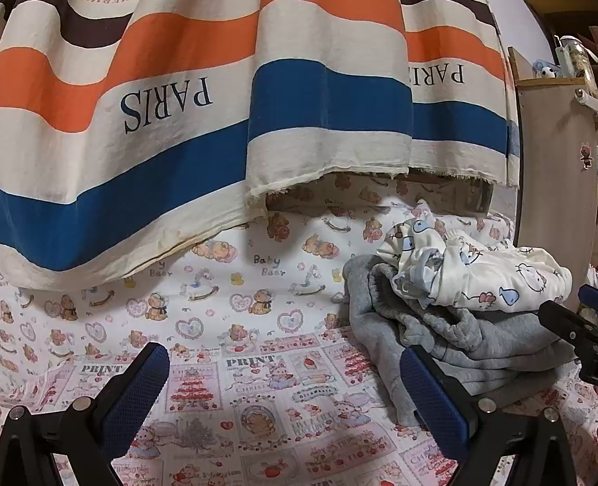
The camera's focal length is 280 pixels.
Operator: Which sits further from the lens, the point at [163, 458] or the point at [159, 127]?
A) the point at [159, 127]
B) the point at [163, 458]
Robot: A
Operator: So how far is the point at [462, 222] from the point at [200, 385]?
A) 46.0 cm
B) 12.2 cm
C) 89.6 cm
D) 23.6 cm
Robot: A
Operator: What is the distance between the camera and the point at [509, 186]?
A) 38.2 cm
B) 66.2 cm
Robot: A
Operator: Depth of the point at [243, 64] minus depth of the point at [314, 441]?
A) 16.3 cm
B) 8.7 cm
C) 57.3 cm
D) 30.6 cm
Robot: B
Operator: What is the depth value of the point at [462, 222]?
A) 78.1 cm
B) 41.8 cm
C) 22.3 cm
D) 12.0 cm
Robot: B
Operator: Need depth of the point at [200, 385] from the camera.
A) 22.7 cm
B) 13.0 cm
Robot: A
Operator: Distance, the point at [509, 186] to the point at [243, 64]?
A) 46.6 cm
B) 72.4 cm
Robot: A
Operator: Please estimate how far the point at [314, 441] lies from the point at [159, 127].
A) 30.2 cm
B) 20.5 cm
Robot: A
